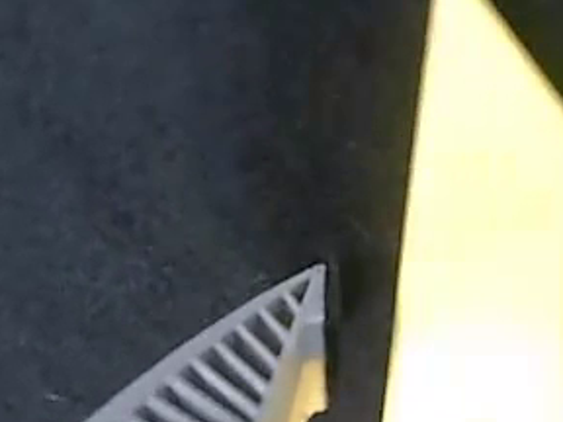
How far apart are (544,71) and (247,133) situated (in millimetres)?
40

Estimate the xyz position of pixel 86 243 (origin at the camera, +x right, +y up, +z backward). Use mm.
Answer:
(-27, -4, -131)

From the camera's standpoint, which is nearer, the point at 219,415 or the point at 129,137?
the point at 219,415

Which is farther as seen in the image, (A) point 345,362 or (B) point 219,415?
(A) point 345,362

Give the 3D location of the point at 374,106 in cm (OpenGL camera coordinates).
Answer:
(1.2, 1.4, -11.4)

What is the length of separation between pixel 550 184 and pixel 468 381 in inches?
1.18

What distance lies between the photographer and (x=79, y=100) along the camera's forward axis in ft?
0.40

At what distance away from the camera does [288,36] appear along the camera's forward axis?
0.371ft

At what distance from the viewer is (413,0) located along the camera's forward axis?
0.11 m

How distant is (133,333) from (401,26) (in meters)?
0.06

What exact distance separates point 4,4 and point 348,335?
6.4cm

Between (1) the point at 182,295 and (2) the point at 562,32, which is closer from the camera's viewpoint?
(2) the point at 562,32

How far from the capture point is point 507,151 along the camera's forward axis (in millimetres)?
109

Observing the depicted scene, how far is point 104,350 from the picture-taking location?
137mm

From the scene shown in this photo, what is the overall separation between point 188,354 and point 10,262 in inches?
1.65

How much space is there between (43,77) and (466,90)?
0.06 metres

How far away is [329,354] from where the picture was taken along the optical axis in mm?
114

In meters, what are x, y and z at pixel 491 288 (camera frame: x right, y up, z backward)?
(0.027, -0.010, -0.115)

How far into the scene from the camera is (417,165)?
113 mm

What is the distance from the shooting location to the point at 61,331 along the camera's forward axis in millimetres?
137

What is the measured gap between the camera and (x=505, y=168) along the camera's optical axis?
0.11 meters
